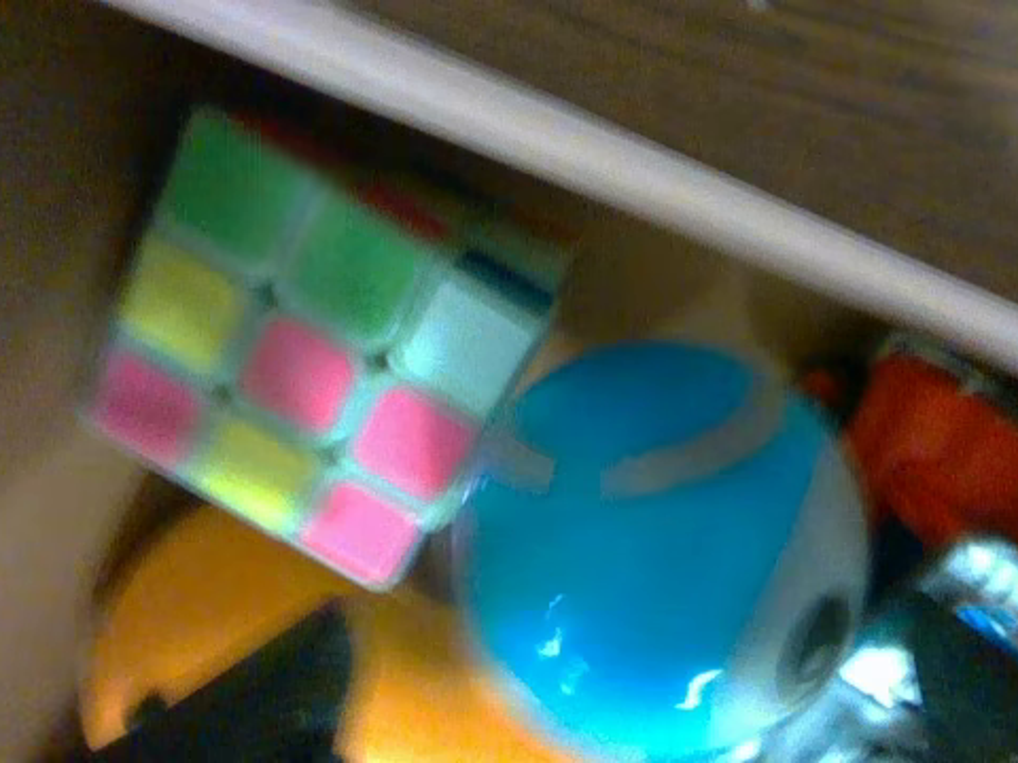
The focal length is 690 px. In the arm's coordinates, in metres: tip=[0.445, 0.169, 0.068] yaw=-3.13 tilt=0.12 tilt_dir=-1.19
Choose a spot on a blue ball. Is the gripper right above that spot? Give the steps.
Blue ball: pixel (662, 530)
Where the gripper would land: (609, 631)
Offset right in the image ≈ 0.007 m
Offset up in the image ≈ 0.016 m
Image right, in the arm's axes = (cos(yaw), sin(yaw)) = (cos(-3.13), sin(-3.13)) = (-1.000, -0.012)
Image up, in the arm's axes = (-sin(yaw), cos(yaw)) = (0.012, -1.000)
Move = offset right × image right + offset up × image up = 0.007 × (-1.000, -0.012) + 0.016 × (0.012, -1.000) = (-0.007, -0.016) m
Target = tip + move = (0.445, 0.169) + (-0.007, -0.016) = (0.438, 0.153) m
Length of the move = √((-0.007)² + (-0.016)²) = 0.017 m
Lined up (within 0.02 m)? 0.017 < 0.02, so yes
